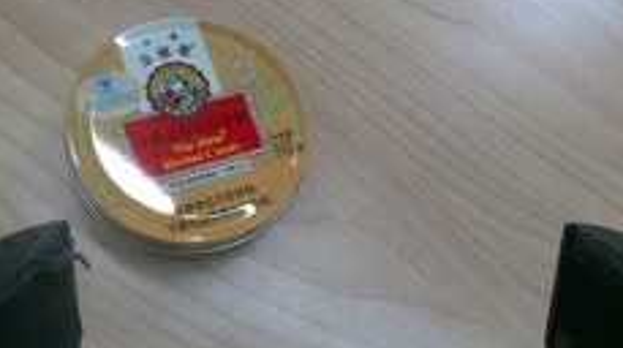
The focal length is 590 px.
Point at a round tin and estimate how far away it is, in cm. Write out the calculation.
Position in the image: (183, 110)
Edge pixels: (69, 135), (306, 135)
Apparent size = 306 - 69 = 237 px
Real size ≈ 6.6 cm
Depth = focal length * real size / apparent size = 590 * 6.6 / 237 = 16.4 cm
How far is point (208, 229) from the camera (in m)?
0.160
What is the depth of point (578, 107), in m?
0.222
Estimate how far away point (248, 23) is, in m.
0.206
